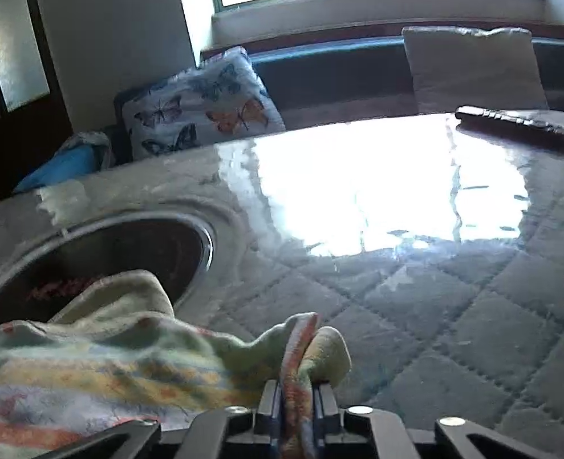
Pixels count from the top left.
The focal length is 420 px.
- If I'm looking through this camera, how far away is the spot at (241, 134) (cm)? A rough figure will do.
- 162 centimeters
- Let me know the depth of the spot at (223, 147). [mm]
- 596 millimeters
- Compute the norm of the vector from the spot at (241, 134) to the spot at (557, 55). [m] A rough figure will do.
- 1.47 meters
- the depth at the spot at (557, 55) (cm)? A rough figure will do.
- 153 centimeters
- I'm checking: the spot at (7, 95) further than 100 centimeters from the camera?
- yes
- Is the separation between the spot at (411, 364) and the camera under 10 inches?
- yes
